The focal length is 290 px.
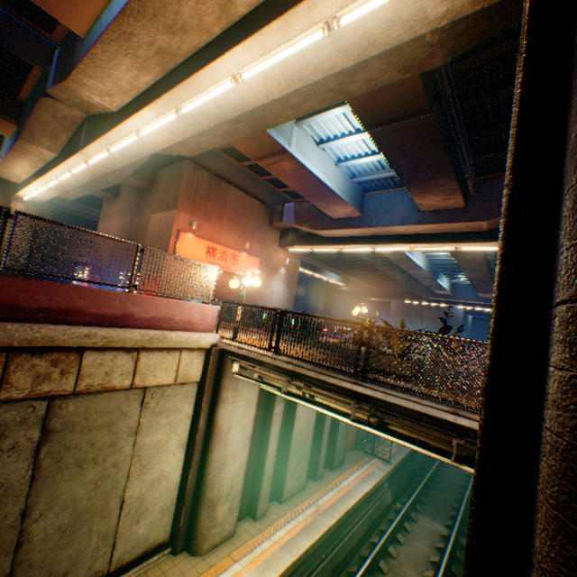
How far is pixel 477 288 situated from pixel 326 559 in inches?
1336

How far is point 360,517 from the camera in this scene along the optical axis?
485 inches

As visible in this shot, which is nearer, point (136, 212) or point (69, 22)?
point (69, 22)

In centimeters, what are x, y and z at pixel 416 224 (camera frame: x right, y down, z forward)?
(685, -346, 1549)

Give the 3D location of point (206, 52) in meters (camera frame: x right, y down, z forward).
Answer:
(-1.85, -5.35, 6.54)

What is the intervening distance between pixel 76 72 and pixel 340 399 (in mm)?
11424

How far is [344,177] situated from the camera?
15648 millimetres

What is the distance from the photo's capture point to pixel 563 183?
216 cm

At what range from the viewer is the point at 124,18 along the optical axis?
627 centimetres

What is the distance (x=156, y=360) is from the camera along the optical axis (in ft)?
25.1

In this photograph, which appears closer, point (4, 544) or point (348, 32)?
point (348, 32)

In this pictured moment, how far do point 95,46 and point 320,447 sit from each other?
15924 millimetres

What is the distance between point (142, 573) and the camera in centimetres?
755

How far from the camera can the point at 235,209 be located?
19.7 m

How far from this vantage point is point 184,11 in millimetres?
5898

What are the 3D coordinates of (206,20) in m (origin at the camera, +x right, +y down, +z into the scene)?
(-1.70, -5.59, 6.01)

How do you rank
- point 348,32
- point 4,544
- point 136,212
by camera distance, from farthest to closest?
point 136,212 > point 4,544 > point 348,32

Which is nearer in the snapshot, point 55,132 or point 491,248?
point 55,132

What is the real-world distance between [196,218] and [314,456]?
1437 centimetres

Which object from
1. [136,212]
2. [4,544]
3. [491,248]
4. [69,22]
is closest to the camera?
[4,544]

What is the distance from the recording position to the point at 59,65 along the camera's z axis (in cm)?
977

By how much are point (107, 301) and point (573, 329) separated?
25.8 ft

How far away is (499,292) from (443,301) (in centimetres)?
4713
